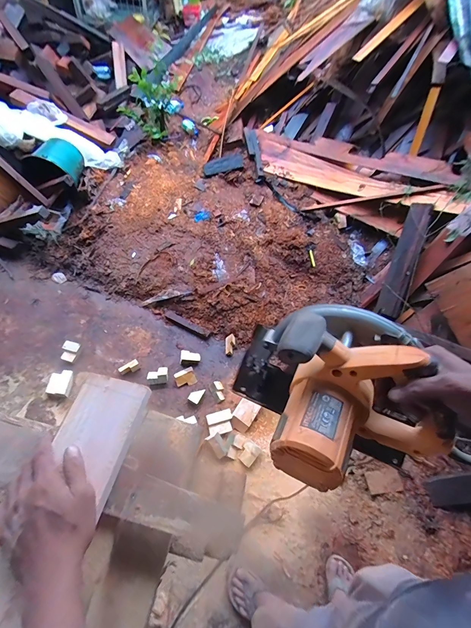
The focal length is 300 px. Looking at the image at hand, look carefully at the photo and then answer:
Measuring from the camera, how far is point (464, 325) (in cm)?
126.4

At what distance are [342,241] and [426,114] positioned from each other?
68.9 cm

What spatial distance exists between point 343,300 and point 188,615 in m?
1.41

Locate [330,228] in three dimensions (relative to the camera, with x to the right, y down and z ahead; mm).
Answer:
(543, -489, 1719)

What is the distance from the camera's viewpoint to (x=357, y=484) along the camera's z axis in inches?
47.60

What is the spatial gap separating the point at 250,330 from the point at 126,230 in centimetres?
93.5

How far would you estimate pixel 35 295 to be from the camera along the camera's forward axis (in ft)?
5.61

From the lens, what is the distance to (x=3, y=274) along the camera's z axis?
1.70 metres

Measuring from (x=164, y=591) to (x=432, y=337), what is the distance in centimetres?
139.6

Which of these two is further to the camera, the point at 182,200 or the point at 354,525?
the point at 182,200

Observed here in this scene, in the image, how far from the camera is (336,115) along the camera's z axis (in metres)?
2.09

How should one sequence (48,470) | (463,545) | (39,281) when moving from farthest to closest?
(39,281) → (463,545) → (48,470)

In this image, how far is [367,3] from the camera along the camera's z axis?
1715 millimetres

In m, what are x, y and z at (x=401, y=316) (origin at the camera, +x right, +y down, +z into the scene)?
(0.808, 0.014, 1.462)

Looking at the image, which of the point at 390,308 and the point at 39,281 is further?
the point at 39,281

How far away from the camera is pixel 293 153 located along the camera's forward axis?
76.37 inches

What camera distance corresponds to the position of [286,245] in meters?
1.61

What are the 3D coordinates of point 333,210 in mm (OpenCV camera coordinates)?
(565, -593, 1727)

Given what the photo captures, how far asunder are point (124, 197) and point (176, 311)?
0.83m

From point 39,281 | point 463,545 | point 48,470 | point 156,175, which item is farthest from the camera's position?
point 156,175

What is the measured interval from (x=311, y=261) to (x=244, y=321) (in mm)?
469

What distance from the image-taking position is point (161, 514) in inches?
15.52

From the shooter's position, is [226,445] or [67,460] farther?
[226,445]
